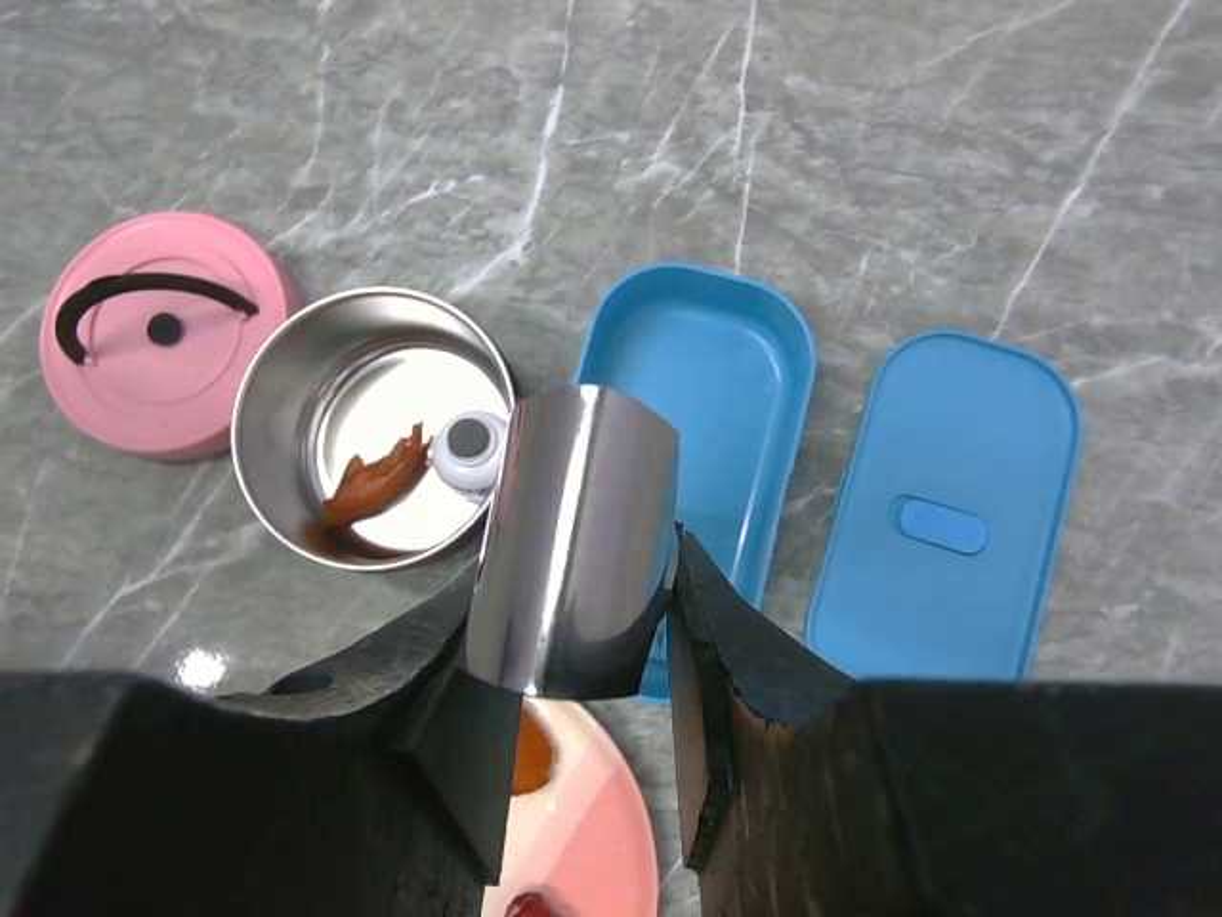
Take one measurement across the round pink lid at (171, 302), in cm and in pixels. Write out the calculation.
Real size ≈ 12.1 cm
Endpoints: (102, 442), (214, 218)
Size in the image = √((214 − 102)² + (442 − 218)²) = 250 px
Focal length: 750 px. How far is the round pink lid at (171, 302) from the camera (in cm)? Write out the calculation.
Distance from the camera = focal length × real size / size in the image = 750 × 12.1 / 250 = 36.3 cm
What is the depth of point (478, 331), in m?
0.309
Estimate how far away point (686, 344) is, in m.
0.370
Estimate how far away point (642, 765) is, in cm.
34.4
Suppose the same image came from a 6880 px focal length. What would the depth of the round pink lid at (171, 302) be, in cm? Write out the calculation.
Distance from the camera = focal length × real size / size in the image = 6880 × 12.1 / 250 = 333.0 cm
